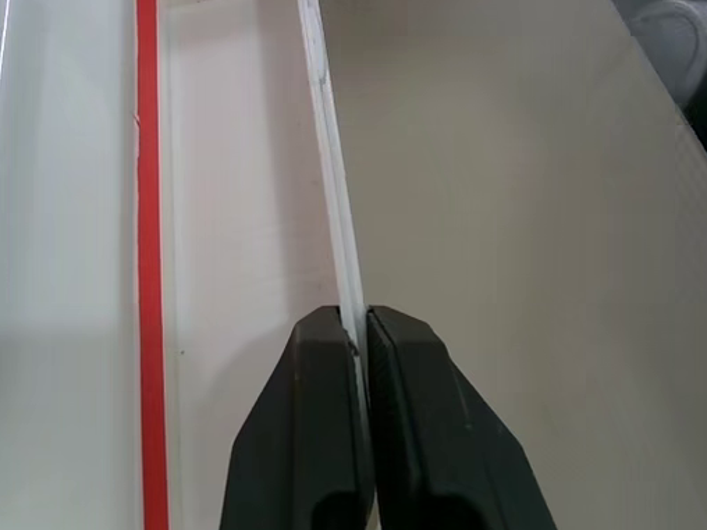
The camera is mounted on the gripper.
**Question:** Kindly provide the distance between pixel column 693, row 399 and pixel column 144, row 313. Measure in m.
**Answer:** 0.122 meters

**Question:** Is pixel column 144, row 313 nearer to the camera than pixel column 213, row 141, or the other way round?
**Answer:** pixel column 144, row 313

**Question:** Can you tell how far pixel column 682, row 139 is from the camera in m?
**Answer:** 0.157 meters

